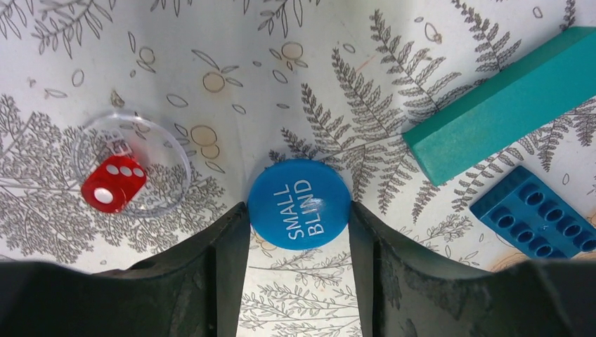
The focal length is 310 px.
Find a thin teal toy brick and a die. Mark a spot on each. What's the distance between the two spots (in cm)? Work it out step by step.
Thin teal toy brick: pixel (545, 84), depth: about 11.4 cm
Die: pixel (110, 187), depth: about 11.8 cm
Offset across the image: about 17.1 cm
Depth offset = 11.8 - 11.4 = 0.4 cm
Straight-line distance = sqrt(offset across the image^2 + depth offset^2) = sqrt(17.1^2 + 0.4^2) = 17.1 cm
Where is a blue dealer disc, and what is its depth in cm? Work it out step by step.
Location: (299, 196)
Edge pixels: (248, 204), (350, 204)
Size in pixels = 350 - 248 = 102 px
True size: about 4.8 cm
Distance = focal length * true size / size in pixels = 310 * 4.8 / 102 = 14.6 cm
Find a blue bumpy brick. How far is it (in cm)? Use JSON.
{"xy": [522, 210], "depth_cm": 14.5}
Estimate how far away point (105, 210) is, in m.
0.122
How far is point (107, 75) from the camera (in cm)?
12.0
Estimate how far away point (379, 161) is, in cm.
14.1
